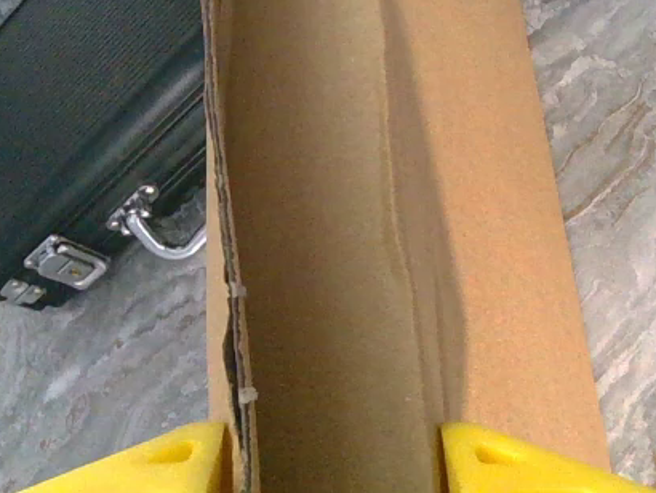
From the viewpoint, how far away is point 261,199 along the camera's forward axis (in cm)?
9.8

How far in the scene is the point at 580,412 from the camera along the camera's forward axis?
0.180 m

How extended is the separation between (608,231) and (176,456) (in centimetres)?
18.4

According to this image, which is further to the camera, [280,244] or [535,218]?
[535,218]

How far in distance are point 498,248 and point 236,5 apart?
8.4 centimetres

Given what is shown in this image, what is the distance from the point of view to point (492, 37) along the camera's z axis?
20.5 cm

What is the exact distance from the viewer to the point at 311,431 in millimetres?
87

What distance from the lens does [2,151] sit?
1.179 ft

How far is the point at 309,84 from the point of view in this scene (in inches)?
4.16

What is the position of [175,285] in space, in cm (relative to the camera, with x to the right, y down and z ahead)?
(-8.1, 2.1, 33.5)

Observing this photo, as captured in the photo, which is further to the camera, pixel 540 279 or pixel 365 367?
pixel 540 279

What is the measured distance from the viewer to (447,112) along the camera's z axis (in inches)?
5.58

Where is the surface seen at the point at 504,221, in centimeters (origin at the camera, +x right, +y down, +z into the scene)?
(4.6, -0.6, 16.3)

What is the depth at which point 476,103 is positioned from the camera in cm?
16.6

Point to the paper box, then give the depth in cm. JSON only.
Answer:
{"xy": [396, 159], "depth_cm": 10.6}

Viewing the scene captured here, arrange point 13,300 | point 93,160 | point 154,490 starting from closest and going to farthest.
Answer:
point 154,490 < point 93,160 < point 13,300

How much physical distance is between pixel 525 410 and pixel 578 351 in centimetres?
6.6

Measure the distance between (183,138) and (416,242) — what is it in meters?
0.230
